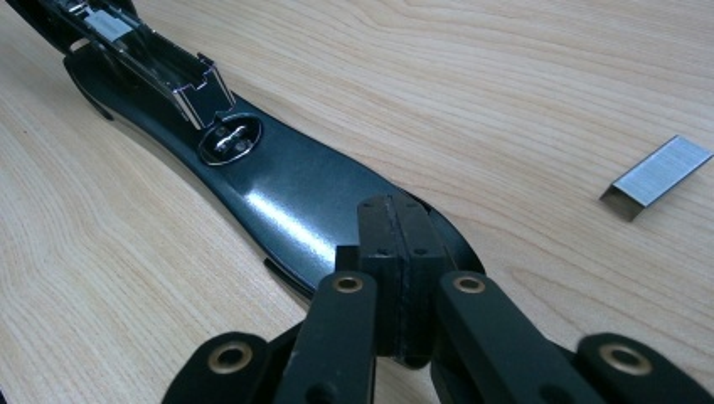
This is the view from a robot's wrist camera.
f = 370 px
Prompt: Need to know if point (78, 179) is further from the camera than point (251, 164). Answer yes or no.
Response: Yes

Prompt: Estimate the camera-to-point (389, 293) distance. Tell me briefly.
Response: About 65 mm.

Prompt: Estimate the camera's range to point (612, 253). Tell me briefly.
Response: Its depth is about 119 mm.

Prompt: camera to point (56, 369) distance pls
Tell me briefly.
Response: I'd estimate 121 mm.

